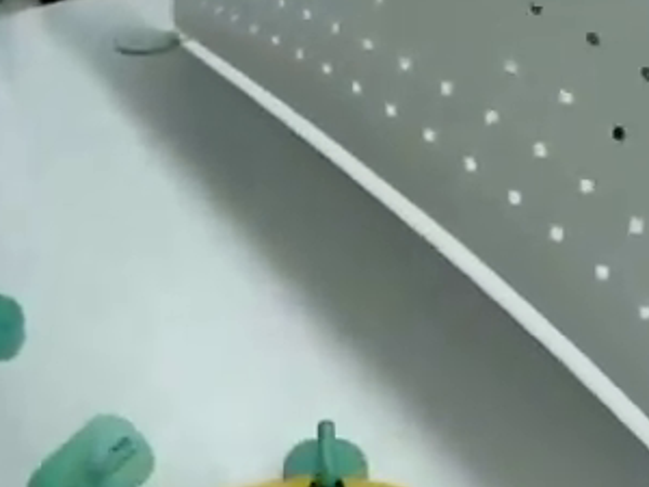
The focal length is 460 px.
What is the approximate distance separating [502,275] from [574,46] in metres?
0.111

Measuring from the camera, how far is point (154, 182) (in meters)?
0.230

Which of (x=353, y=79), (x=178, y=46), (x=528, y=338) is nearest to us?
(x=528, y=338)

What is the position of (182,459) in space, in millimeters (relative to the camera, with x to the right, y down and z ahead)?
(-47, 70, 133)

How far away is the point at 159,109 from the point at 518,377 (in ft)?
0.872

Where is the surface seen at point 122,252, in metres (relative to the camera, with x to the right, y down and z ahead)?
(-0.091, 0.003, 0.192)

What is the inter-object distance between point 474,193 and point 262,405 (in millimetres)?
132

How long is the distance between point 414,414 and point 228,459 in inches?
2.78

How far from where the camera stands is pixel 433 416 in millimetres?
162

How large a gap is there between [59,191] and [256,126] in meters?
0.130

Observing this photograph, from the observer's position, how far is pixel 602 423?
0.557 ft

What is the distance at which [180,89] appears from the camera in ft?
1.010

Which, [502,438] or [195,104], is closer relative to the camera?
[502,438]

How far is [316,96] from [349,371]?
0.166 metres

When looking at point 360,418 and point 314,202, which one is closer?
point 360,418

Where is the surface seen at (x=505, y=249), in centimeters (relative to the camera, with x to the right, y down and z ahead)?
(8.4, 0.3, 20.1)

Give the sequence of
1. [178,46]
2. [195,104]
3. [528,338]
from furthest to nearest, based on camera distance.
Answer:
[178,46] → [195,104] → [528,338]

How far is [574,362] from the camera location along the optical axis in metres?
0.186

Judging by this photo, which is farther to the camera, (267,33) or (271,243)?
(267,33)

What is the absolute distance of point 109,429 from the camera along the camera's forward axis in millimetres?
126

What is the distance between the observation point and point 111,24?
399 millimetres

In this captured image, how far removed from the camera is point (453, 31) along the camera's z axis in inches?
7.10

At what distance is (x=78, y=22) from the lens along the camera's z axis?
0.397 meters
